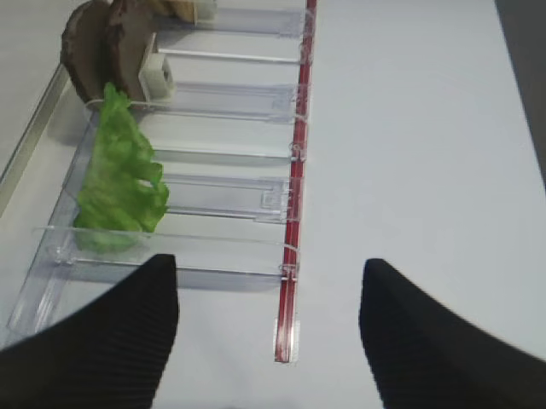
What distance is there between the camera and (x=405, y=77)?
40.9cm

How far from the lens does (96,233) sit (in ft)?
0.96

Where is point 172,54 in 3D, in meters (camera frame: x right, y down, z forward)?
(-0.104, -0.140, 0.426)

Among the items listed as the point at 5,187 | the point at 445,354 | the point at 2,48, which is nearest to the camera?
the point at 445,354

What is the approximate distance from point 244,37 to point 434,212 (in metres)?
0.26

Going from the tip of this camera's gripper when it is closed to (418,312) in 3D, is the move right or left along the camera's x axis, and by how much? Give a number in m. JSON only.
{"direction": "right", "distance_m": 0.030}

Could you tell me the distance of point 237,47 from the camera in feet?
1.42

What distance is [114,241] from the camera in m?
0.30

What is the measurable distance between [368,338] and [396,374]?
20 mm

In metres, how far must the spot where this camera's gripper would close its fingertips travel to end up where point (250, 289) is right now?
0.18

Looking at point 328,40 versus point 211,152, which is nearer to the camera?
point 211,152

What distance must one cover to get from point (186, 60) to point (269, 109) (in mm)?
106

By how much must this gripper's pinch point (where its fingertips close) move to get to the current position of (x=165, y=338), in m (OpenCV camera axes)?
(-0.028, 0.013, -0.013)

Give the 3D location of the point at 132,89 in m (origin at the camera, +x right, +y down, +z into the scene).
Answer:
(-0.115, -0.083, 0.338)

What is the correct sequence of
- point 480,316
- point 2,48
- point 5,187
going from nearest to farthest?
point 480,316 < point 5,187 < point 2,48

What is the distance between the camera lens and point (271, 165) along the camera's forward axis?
0.36 metres

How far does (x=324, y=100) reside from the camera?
0.39 m

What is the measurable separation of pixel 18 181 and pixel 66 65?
11.2 centimetres

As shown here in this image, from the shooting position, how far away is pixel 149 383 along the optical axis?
9.9 centimetres

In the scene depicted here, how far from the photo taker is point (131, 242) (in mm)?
298

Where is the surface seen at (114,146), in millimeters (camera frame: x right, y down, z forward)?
(-102, -29, 266)

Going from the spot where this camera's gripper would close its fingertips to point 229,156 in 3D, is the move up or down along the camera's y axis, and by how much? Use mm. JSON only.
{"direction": "up", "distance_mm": 56}

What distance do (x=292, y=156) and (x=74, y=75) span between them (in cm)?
17.9

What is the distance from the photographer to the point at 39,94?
393 millimetres

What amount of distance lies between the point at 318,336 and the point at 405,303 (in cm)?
20.8

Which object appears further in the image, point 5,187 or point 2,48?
point 2,48

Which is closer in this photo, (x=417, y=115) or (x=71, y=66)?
(x=71, y=66)
